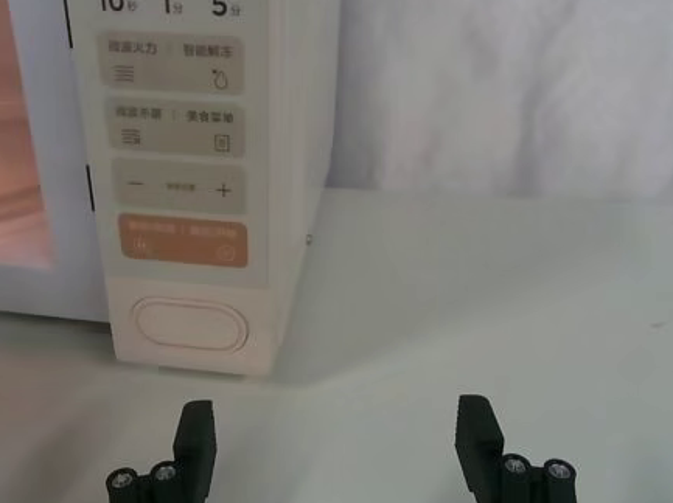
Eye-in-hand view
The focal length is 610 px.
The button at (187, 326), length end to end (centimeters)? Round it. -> 6 centimetres.
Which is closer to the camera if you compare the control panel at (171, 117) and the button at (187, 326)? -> The control panel.
